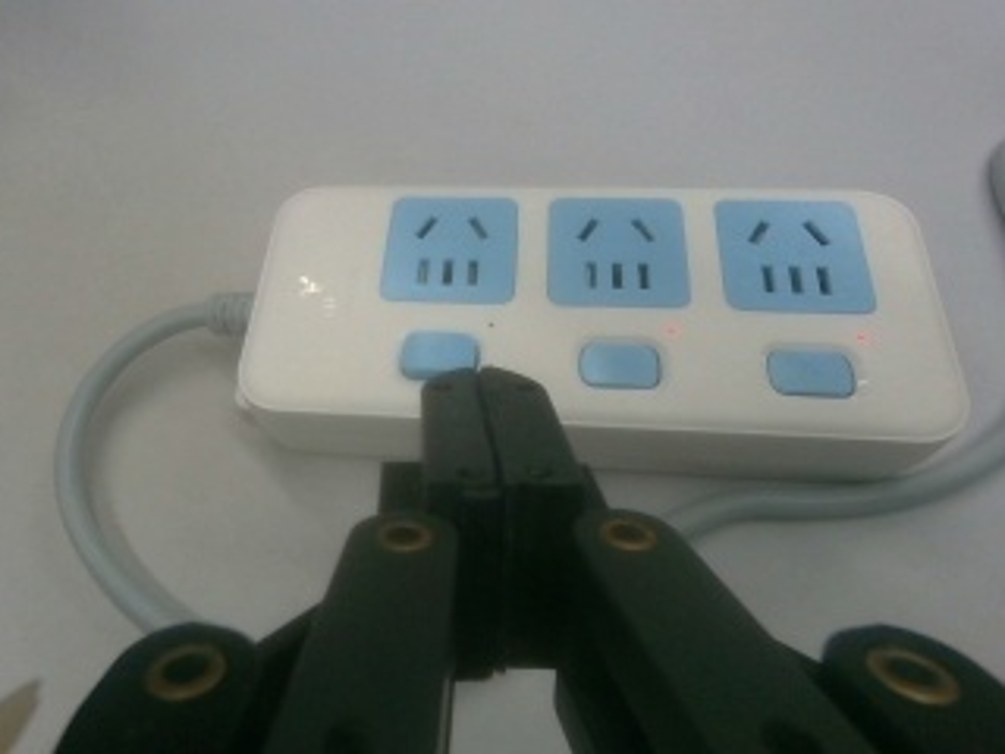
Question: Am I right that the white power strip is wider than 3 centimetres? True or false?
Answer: true

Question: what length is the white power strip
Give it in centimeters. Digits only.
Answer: 16.4

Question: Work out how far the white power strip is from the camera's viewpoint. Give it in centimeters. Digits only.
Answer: 16.2

